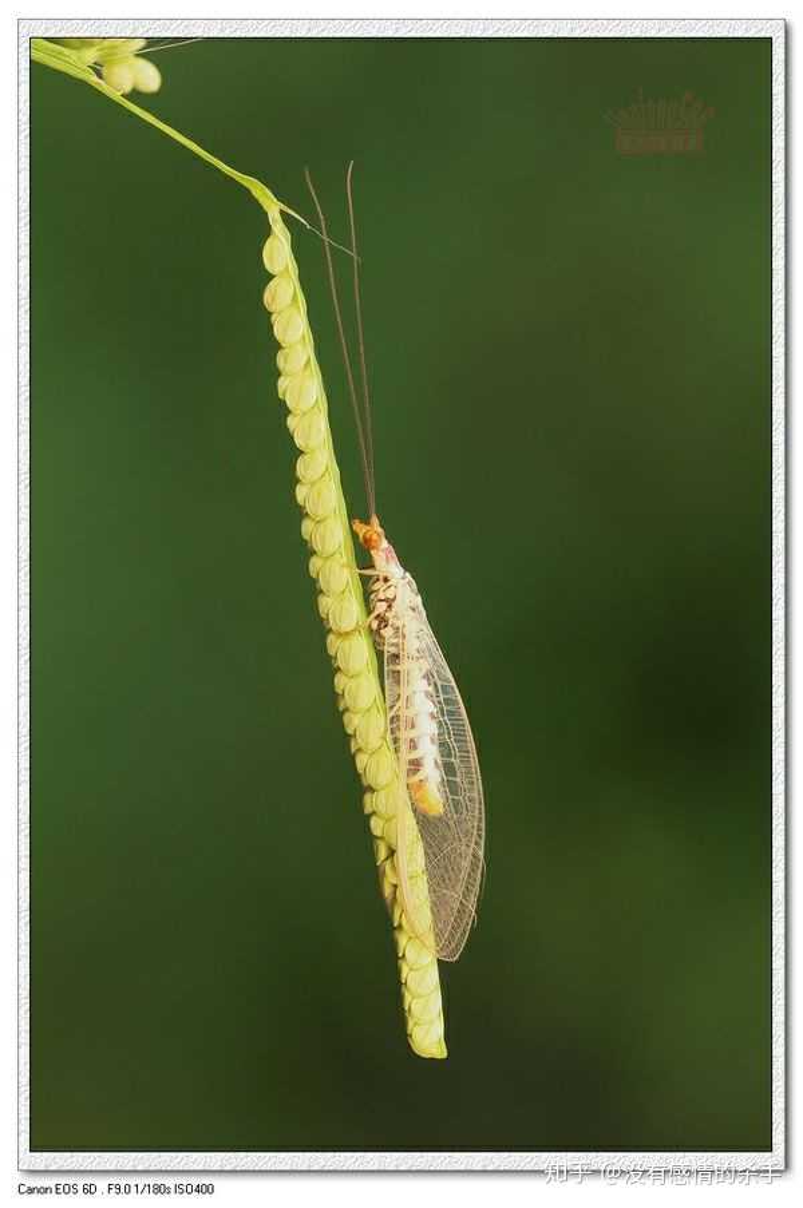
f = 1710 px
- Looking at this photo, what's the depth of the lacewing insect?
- about 3.2 inches
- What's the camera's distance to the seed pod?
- about 3.1 inches
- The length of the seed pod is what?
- about 1.6 inches
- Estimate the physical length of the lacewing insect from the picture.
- about 1.5 inches
